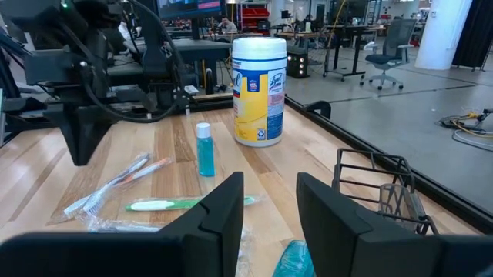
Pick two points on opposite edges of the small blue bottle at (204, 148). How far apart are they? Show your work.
Physical size ~ 9.5 cm
Edge pixels: (203, 121), (206, 176)
Size in the image = sqrt((206 - 203)**2 + (176 - 121)**2) = 55 px
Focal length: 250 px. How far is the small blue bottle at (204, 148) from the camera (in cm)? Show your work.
Distance = focal length * physical size / size in the image = 250 * 9.5 / 55 = 43.2 cm
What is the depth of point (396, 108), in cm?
337.2
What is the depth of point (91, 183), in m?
0.422
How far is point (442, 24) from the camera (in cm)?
481.5
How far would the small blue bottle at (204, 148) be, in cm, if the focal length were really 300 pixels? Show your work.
Distance = focal length * physical size / size in the image = 300 * 9.5 / 55 = 51.8 cm
